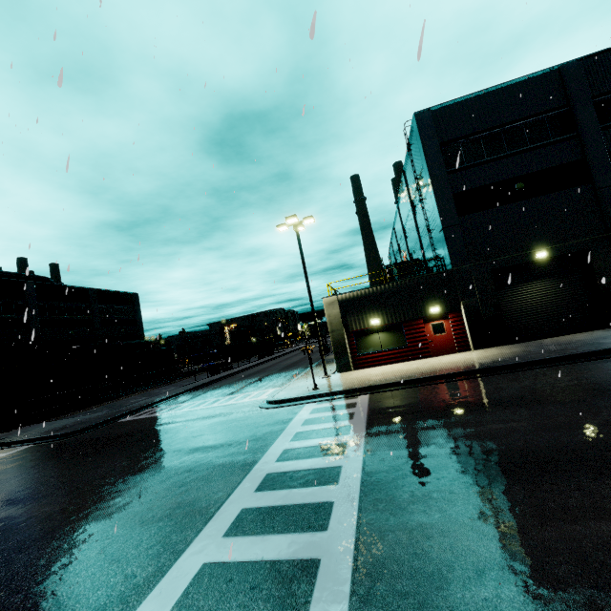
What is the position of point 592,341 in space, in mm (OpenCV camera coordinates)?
(12956, 1617, 13797)

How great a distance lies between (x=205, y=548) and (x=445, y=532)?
3.79 meters

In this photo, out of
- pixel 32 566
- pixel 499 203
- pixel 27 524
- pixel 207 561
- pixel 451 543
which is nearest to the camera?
pixel 451 543

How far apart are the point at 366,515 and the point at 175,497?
465cm

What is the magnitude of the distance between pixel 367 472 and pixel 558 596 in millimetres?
3667

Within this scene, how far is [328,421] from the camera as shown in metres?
10.6

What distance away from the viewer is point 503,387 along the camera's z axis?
10555 millimetres

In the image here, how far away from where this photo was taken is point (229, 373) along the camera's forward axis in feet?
117

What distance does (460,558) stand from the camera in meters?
3.86

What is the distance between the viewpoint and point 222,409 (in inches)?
657

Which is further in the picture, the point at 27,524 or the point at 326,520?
the point at 27,524

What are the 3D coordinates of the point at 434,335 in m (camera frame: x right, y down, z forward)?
(7.81, 1.82, 18.45)

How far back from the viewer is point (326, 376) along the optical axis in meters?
18.6

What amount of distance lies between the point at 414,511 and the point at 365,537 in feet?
3.17

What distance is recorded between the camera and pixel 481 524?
4.35 metres

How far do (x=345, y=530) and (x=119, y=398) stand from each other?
1384 inches

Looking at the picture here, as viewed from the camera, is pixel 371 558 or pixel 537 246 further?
pixel 537 246

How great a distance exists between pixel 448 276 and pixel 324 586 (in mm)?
17545

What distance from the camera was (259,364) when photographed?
4444cm

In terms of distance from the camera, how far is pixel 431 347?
18469 mm

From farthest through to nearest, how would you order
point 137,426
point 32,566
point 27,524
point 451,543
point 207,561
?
point 137,426 > point 27,524 > point 32,566 > point 207,561 > point 451,543

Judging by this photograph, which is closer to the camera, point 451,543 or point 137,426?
point 451,543

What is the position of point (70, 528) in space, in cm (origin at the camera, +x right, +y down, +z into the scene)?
(-514, 487, 667)
